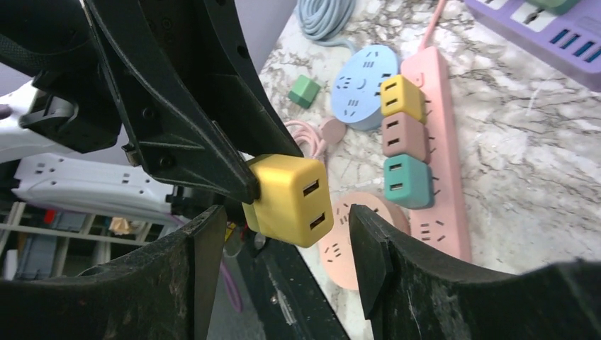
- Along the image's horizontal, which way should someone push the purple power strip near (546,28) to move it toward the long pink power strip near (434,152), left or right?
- Left.
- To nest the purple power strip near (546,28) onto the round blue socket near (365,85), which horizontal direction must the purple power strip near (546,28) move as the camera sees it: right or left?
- Left.
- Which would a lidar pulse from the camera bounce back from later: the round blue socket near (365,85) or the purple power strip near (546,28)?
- The round blue socket.
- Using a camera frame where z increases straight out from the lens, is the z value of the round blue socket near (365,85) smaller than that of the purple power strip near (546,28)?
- No.
